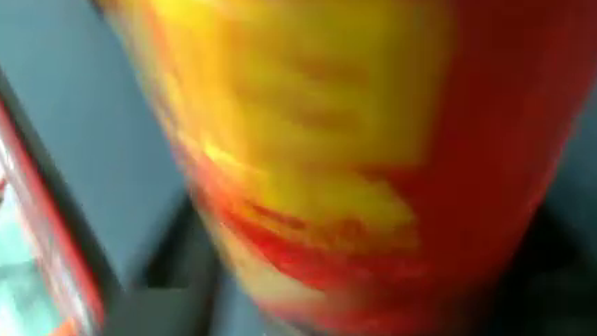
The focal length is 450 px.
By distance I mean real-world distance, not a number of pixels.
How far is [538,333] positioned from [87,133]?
237 mm

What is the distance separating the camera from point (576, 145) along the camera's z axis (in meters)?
0.198

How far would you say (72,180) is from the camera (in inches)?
9.08

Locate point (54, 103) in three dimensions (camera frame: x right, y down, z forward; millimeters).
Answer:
(-141, -38, 273)

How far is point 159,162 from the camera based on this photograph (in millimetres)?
229

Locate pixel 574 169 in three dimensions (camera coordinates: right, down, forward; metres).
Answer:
(0.119, 0.001, 0.191)

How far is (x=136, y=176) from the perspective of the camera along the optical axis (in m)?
0.225

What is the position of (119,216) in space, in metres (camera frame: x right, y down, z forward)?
(-0.080, 0.022, 0.211)

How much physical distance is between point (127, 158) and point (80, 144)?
32 millimetres

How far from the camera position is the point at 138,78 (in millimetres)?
278

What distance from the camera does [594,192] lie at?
0.594 feet

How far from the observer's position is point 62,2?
1.159 feet

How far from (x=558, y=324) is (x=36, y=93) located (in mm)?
297

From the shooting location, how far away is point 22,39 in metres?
0.326

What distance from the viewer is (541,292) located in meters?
0.081
